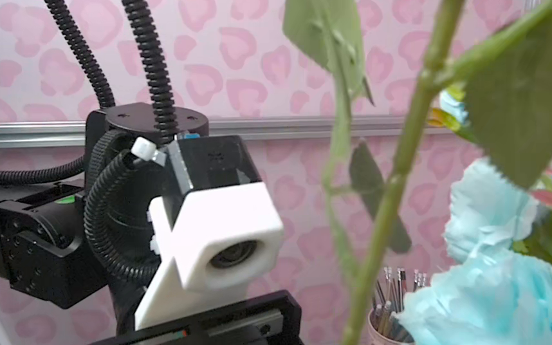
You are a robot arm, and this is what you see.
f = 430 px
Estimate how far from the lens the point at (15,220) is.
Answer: The camera is 27.9 cm from the point at (15,220).
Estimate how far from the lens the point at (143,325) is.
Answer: The camera is 18.3 cm from the point at (143,325).
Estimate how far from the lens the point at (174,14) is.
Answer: The camera is 63.9 cm from the point at (174,14).
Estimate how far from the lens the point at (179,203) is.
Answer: The camera is 14.2 cm from the point at (179,203).
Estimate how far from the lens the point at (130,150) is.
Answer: The camera is 22.0 cm from the point at (130,150).
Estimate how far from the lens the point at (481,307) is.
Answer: The camera is 14.3 cm from the point at (481,307).
